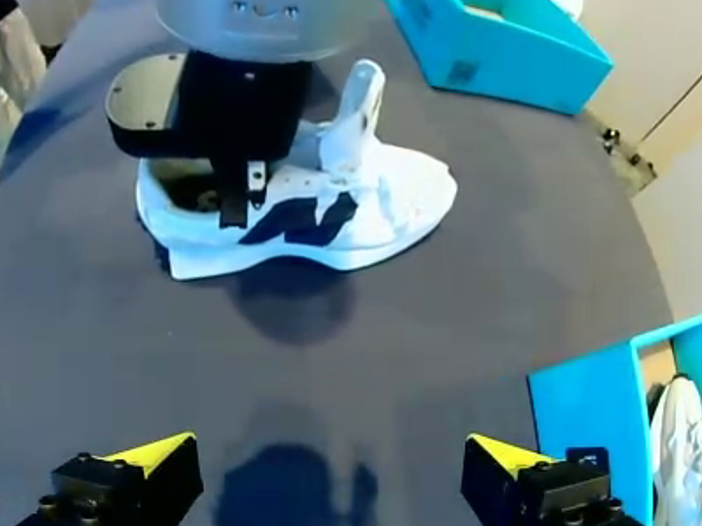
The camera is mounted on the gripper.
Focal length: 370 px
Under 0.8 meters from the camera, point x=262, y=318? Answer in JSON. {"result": true}
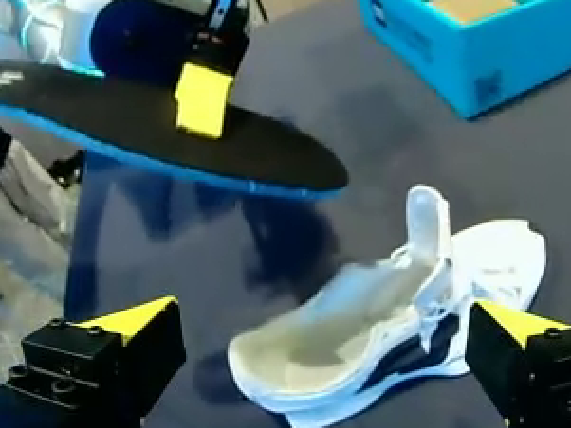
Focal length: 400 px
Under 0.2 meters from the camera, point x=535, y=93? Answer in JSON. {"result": false}
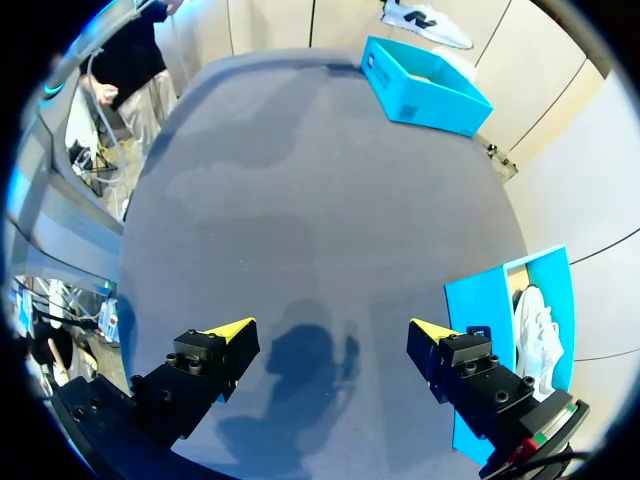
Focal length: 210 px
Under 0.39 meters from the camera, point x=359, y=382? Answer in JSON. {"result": true}
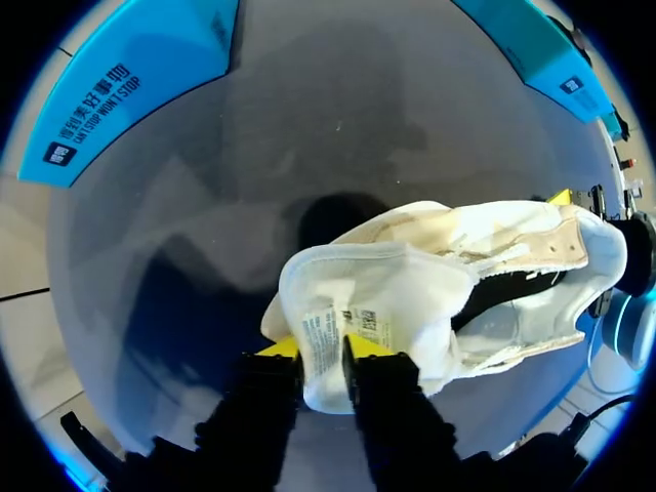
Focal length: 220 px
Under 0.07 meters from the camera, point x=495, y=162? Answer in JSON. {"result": false}
